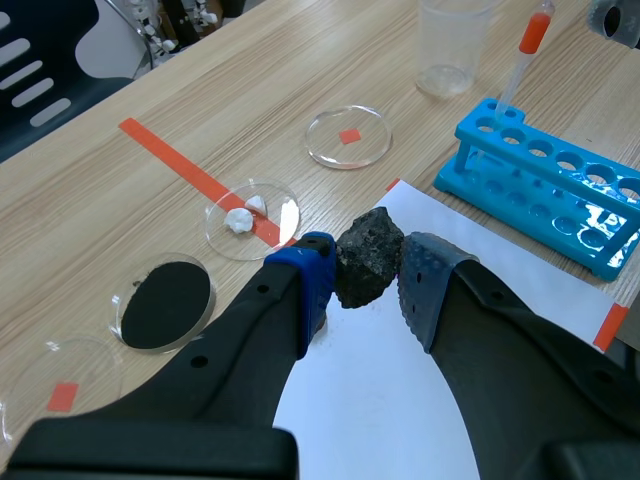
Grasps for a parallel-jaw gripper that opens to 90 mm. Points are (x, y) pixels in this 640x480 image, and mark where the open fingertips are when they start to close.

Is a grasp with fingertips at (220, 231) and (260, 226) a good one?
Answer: Yes

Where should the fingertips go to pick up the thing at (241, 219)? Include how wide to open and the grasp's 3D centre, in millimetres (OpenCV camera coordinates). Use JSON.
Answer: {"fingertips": [[212, 212], [271, 237]], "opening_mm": 67, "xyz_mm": [-75, -21, 362]}

